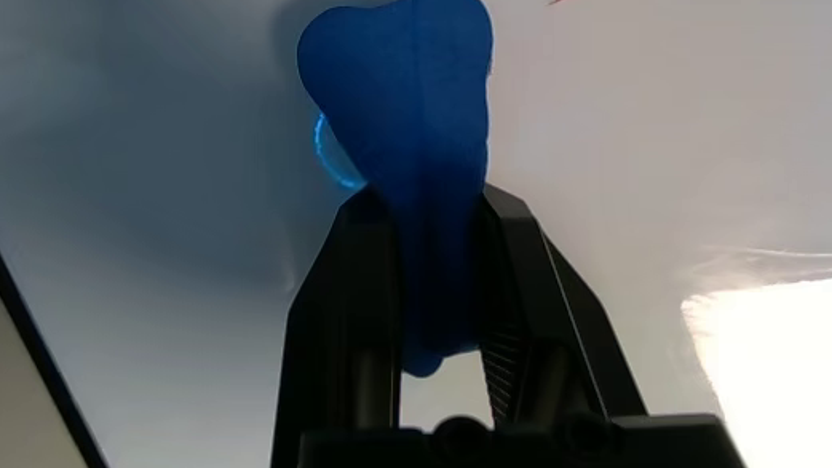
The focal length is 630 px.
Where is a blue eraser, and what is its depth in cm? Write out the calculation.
Pixel: (411, 96)
Edge pixels: (386, 6), (459, 351)
Span in the image = sqrt((459 - 386)^2 + (351 - 6)^2) = 353 px
True span ≈ 7.2 cm
Distance = focal length * true span / span in the image = 630 * 7.2 / 353 = 12.8 cm
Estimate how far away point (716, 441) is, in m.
0.07
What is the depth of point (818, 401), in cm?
17.1
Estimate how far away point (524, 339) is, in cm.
9.1
